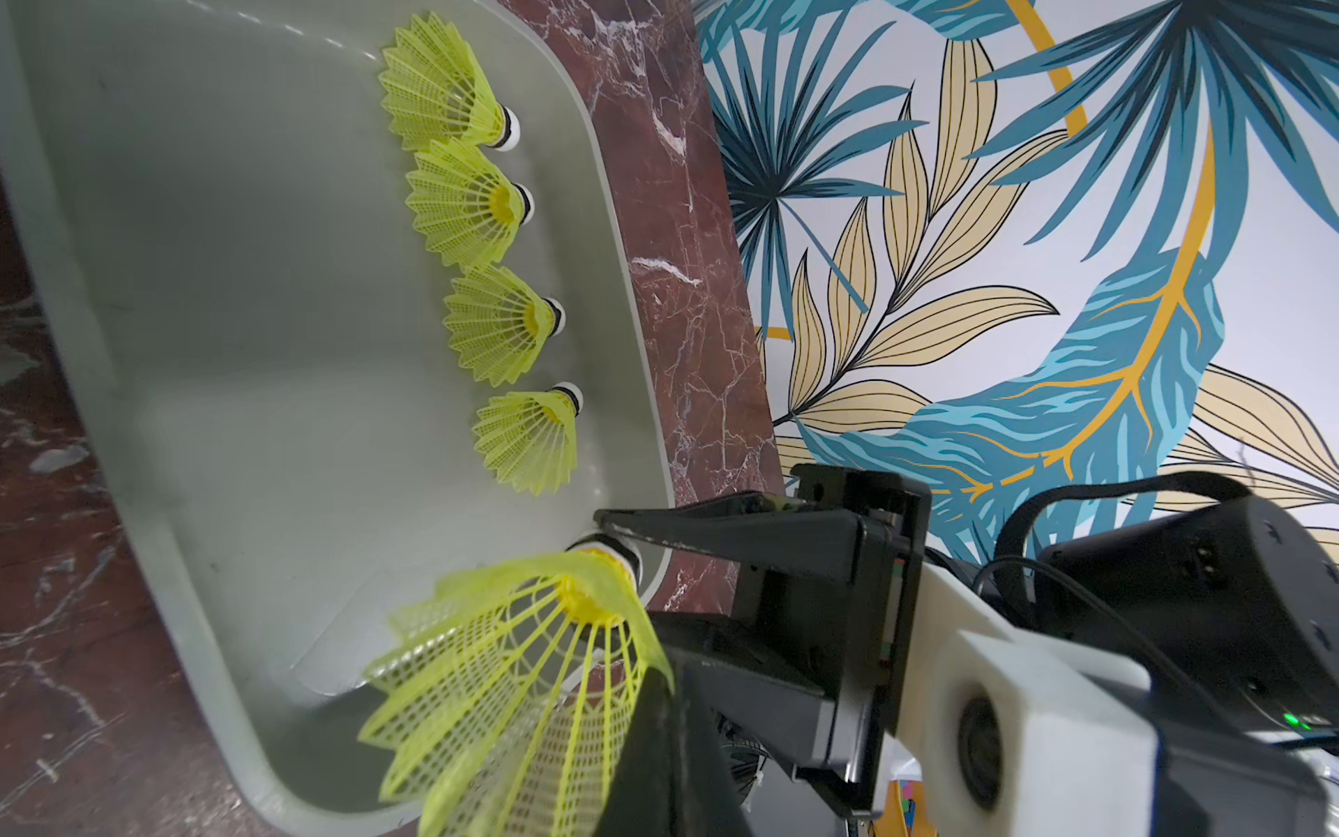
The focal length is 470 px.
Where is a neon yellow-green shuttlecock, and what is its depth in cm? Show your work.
Location: (471, 210)
Edge pixels: (426, 243), (493, 164)
Size in pixels = sqrt((493 - 426)^2 + (243 - 164)^2) = 104 px
True size ≈ 6.0 cm
Depth = focal length * true size / size in pixels = 470 * 6.0 / 104 = 27.1 cm
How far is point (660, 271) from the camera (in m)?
0.48
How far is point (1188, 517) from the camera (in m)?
0.14
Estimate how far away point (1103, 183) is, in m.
0.48
